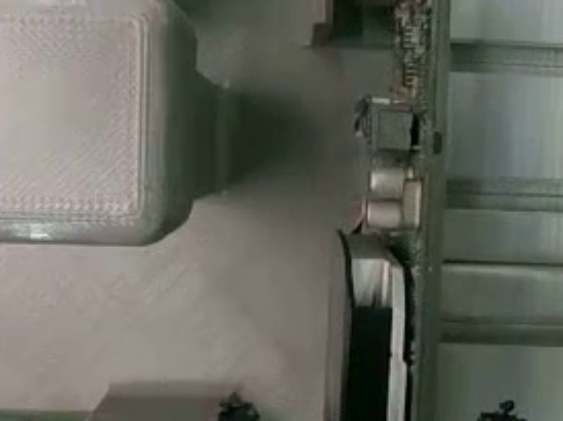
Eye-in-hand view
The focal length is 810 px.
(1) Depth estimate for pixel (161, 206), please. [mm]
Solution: The camera is 91 millimetres from pixel (161, 206).
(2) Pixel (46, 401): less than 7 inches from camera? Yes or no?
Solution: No.
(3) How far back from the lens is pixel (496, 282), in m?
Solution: It's roughly 0.235 metres from the lens.
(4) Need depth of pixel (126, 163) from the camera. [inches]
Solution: 3.5 inches from the camera.
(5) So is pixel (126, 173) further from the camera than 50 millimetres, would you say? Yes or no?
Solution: Yes.
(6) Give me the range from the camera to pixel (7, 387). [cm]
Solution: Roughly 23.5 centimetres.
